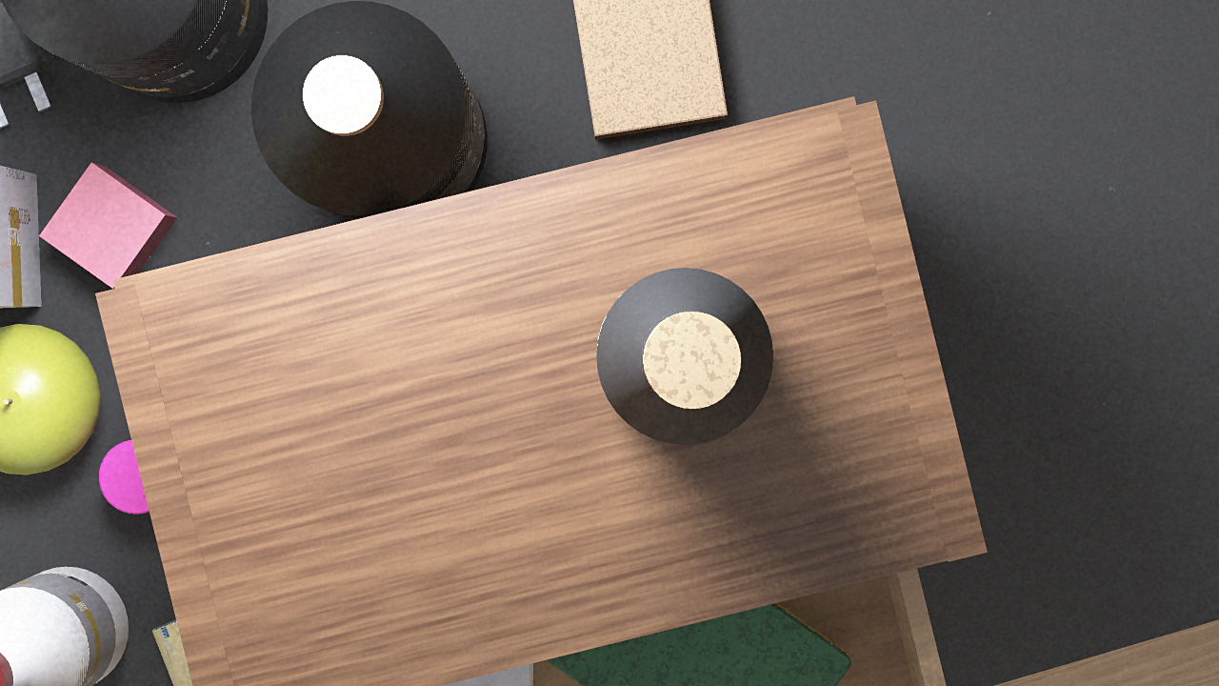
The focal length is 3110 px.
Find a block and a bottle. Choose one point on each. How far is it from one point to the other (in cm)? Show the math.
Block: pixel (108, 225), depth ~ 146.7 cm
Bottle: pixel (685, 355), depth ~ 96.1 cm
Difference across the image ~ 26.6 cm
Depth difference = 146.7 - 96.1 = 50.6 cm
Total distance = sqrt(difference across the image**2 + depth difference**2) = sqrt(26.6**2 + 50.6**2) = 57.2 cm
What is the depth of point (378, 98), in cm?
119.8
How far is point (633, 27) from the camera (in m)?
1.477
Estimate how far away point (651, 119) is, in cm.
147.8
